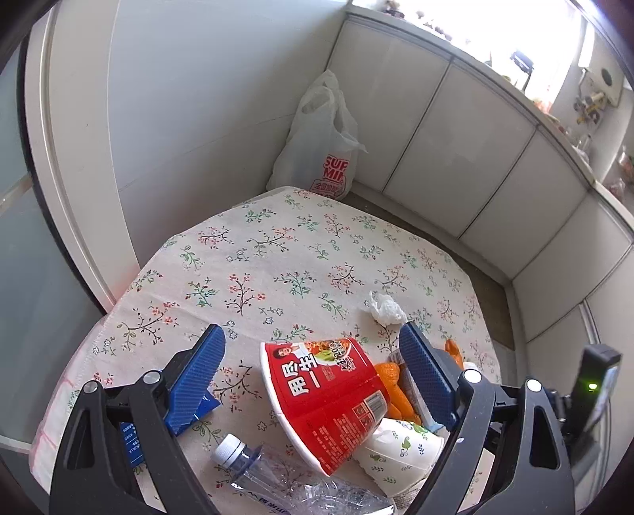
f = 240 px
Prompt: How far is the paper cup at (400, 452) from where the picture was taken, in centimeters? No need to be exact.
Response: 18 cm

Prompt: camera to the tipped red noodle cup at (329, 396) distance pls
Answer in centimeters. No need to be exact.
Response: 17 cm

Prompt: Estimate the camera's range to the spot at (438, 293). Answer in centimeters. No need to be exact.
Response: 41 cm

